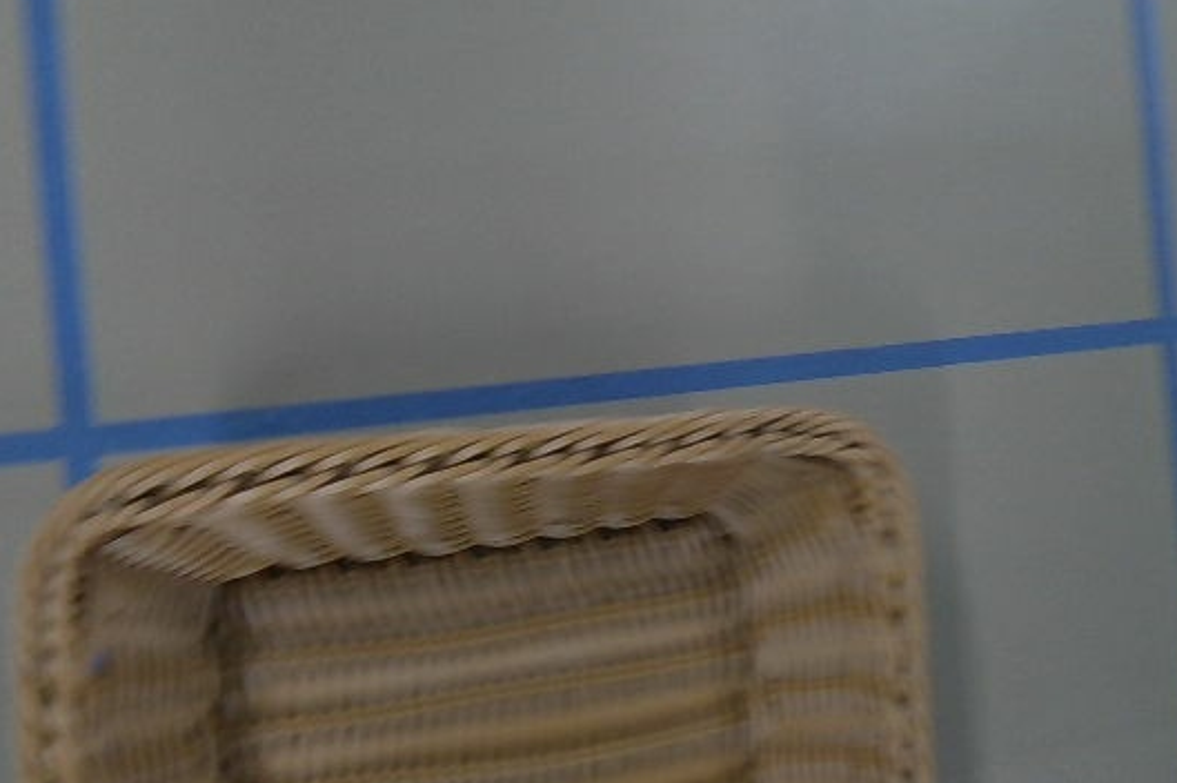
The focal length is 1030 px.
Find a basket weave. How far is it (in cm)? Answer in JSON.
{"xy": [535, 708], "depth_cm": 33.9}
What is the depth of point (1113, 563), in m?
0.411
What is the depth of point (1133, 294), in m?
0.417
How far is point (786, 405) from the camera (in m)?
0.380
